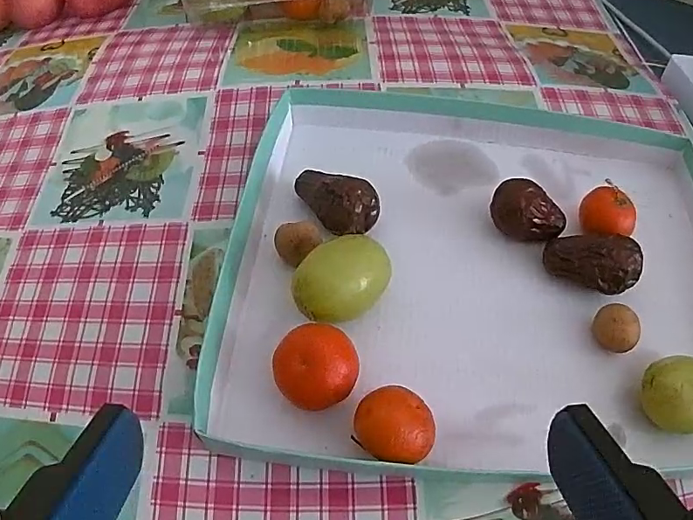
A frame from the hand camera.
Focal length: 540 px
Operator: To end up at the orange @ (394,423), should the white tray @ (249,204) be nudged left or right?
Robot: Right.
Operator: To get to the orange @ (394,423), does the white tray @ (249,204) need to travel up or down in the frame?
Robot: Down.
Operator: Is the orange @ (394,423) wider than 7.7 cm across?
Robot: Nope.
